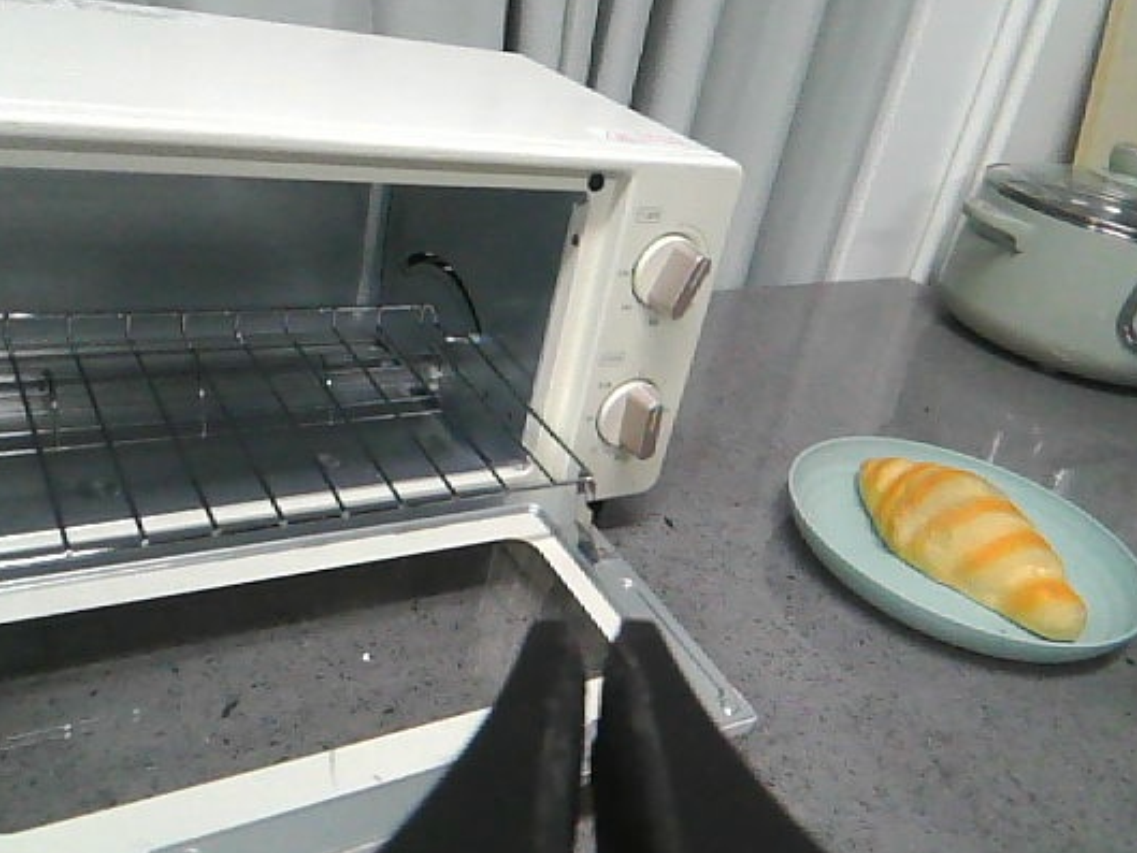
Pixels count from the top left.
Would the bread at x=938, y=516 go between two walls 33 mm apart?
=> No
What's the depth to the pale green plate at x=1105, y=570 (millimetres)? Reply in plain English.
=> 614 mm or so.
Estimate the actual length of the bread at x=938, y=516. I need it in millimetres. Reply in plain English.
=> 134 mm or so.
How distant is the pale green plate at x=1105, y=570 from the bread at x=938, y=516 (millimetres)? Reply in plain English.
=> Roughly 119 mm.
